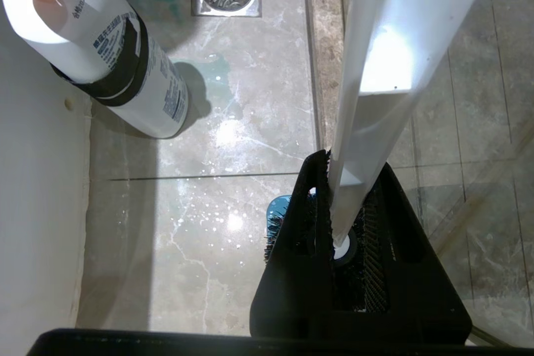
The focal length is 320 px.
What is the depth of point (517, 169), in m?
0.460
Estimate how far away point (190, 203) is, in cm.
42.3
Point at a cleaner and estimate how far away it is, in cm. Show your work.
Location: (114, 64)
Edge pixels: (72, 84), (139, 17)
Size in the image = √((139 − 72)² + (84 − 17)²) = 95 px
Real size ≈ 8.3 cm
Depth = focal length × real size / size in the image = 320 × 8.3 / 95 = 28.0 cm
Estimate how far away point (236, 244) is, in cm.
42.4
